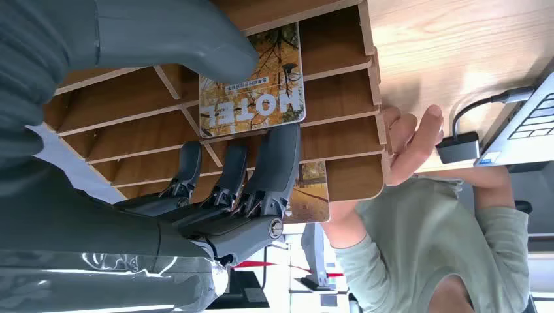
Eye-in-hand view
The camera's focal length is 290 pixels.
How far back from the lens is the point at x=491, y=272? Give it in millimetres. 559 millimetres.
